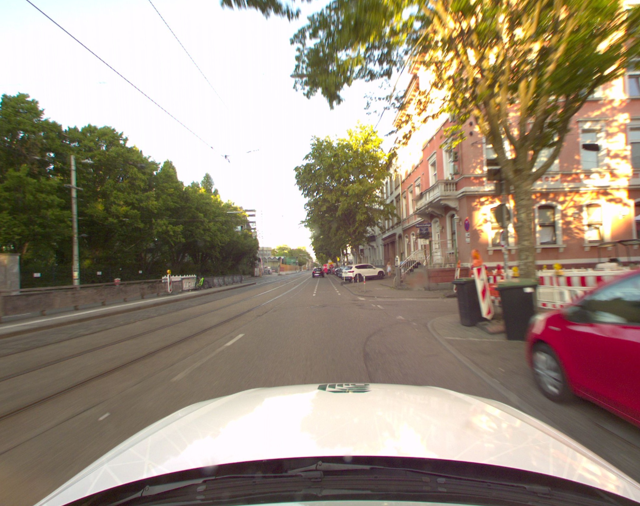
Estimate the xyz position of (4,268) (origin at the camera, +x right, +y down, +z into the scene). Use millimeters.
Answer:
(-20560, 1031, 22043)

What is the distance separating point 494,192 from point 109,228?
96.0 ft

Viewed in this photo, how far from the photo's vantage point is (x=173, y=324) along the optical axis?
31.0ft

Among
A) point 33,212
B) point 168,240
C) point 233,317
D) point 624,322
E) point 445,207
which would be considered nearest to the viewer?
point 624,322

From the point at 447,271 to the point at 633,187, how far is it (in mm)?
10544

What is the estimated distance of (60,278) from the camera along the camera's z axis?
1038 inches

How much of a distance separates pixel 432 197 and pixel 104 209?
1093 inches

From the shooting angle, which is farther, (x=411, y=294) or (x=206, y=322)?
(x=411, y=294)

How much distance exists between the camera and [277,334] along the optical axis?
7275mm

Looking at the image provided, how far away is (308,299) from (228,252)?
4117 centimetres

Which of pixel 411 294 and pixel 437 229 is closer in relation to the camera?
pixel 411 294

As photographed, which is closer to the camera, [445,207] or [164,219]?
[445,207]

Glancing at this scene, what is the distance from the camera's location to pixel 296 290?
21.2 metres

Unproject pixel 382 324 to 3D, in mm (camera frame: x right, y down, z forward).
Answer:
(1601, 1789, 7890)

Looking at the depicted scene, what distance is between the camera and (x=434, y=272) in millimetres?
15959

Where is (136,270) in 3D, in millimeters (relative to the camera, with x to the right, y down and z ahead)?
(-19396, 1918, 34966)

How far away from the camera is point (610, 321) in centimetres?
239

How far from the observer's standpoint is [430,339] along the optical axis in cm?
621

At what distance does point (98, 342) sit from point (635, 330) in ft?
29.7

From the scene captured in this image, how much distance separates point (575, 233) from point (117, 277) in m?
36.0

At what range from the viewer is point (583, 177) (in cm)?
1569

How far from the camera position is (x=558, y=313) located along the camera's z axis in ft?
8.80

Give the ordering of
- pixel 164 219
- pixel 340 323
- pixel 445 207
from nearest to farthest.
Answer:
pixel 340 323 → pixel 445 207 → pixel 164 219
